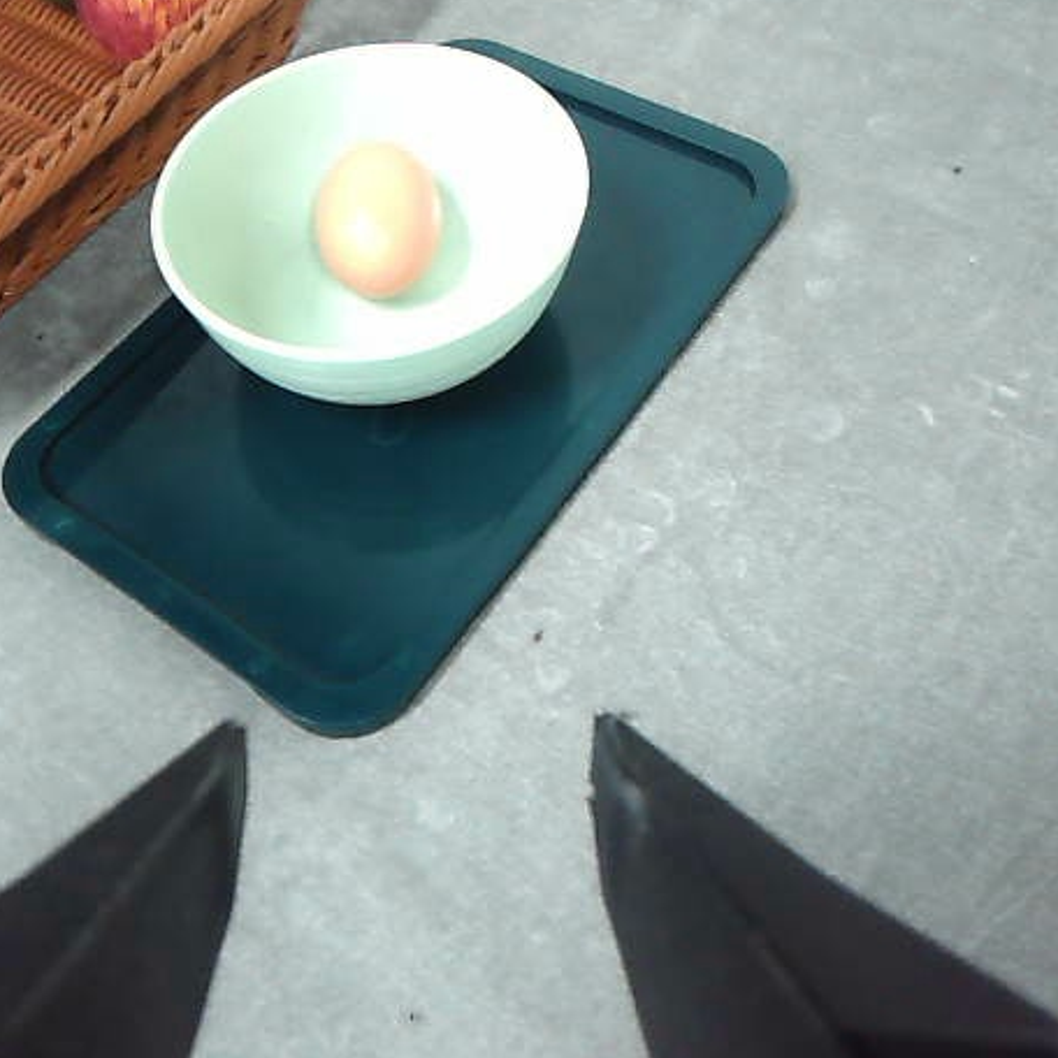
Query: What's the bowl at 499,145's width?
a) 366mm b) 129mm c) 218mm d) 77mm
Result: b
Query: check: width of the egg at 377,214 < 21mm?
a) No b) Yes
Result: a
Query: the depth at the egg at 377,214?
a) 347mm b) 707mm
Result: a
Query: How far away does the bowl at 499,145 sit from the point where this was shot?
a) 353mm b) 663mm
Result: a
